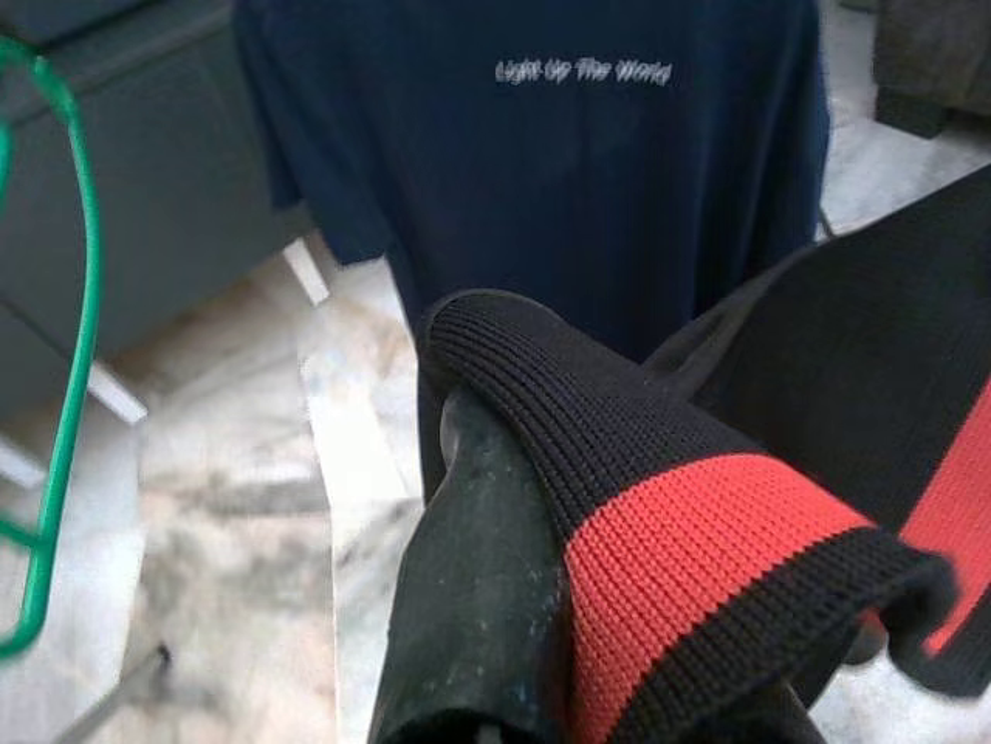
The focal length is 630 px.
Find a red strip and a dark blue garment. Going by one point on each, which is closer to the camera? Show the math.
Red strip: pixel (683, 541), depth: about 6.3 cm
Dark blue garment: pixel (476, 120), depth: about 46.3 cm
Compare the depths: 6.3 < 46.3
Answer: red strip
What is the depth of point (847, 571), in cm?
6.6
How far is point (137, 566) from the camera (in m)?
0.975
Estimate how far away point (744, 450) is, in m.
0.063
